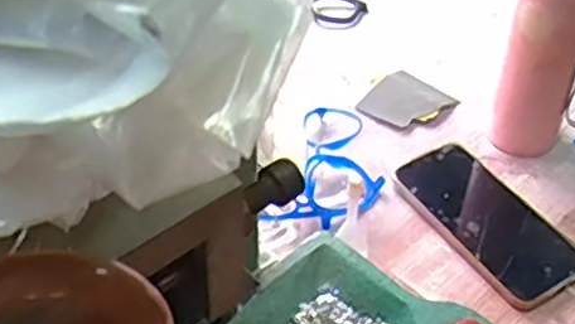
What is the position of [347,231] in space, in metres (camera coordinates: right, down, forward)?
(0.043, 0.049, 0.532)

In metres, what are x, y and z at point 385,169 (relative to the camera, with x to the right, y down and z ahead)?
(0.084, 0.006, 0.637)

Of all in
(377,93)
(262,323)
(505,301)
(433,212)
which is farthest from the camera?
(377,93)

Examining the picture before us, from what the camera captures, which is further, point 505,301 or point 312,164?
point 312,164

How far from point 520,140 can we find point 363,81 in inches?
6.36

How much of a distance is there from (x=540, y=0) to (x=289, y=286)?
0.289m

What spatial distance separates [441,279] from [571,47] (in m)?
0.214

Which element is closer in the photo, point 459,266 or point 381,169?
point 459,266

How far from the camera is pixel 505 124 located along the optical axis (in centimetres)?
65.5

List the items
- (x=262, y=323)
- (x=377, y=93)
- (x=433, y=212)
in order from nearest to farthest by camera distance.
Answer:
(x=262, y=323)
(x=433, y=212)
(x=377, y=93)

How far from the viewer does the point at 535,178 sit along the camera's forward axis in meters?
0.642

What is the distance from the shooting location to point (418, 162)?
0.636 m

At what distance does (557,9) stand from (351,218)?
0.744 feet

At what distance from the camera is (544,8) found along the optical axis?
0.559 m

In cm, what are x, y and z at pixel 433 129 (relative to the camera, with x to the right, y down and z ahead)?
(13.5, -3.0, 68.8)

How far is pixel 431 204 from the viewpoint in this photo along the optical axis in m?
0.602

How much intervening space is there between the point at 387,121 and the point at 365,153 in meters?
0.062

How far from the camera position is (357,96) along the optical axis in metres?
0.720

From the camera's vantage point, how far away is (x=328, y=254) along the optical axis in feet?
1.603

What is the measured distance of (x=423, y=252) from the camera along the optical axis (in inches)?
22.82

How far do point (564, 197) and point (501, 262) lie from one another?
0.100 metres

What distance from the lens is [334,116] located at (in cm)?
68.4
